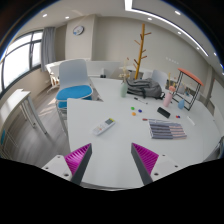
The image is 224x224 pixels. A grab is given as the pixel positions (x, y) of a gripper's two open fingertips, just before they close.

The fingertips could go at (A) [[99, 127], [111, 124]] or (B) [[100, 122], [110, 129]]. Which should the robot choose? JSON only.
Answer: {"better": "B", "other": "too_narrow"}

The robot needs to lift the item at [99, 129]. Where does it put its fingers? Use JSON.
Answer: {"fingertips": [[98, 122], [108, 130]]}

